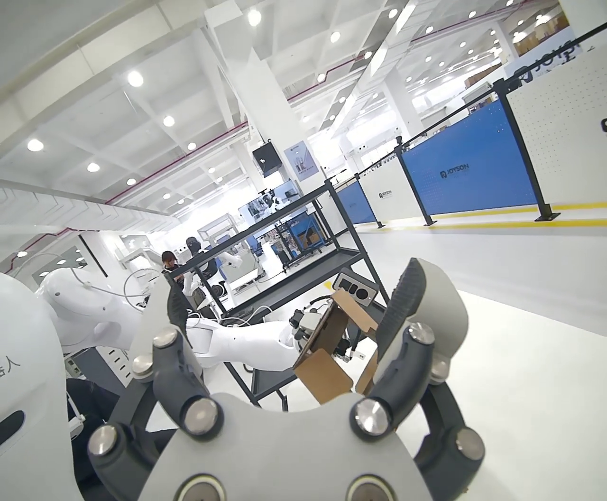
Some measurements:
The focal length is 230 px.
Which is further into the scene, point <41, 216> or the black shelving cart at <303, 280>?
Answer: point <41, 216>
